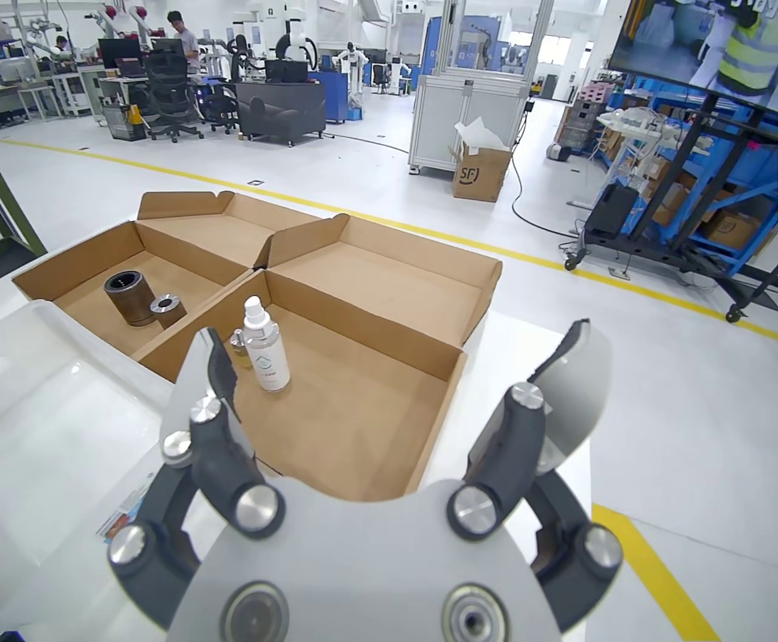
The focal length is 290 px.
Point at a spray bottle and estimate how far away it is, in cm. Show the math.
Location: (265, 352)
Edges: (246, 350), (281, 338)
Span in pixels = √((281 − 246)² + (350 − 338)²) = 37 px
True span ≈ 4.0 cm
Depth = focal length × true span / span in pixels = 290 × 4.0 / 37 = 31.4 cm
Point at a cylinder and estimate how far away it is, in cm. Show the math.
Location: (127, 298)
Edges: (118, 273), (148, 324)
Span in pixels = √((148 − 118)² + (324 − 273)²) = 59 px
True span ≈ 8.6 cm
Depth = focal length × true span / span in pixels = 290 × 8.6 / 59 = 42.3 cm
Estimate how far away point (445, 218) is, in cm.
224.0
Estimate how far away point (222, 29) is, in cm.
415.9
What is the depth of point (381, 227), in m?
0.594
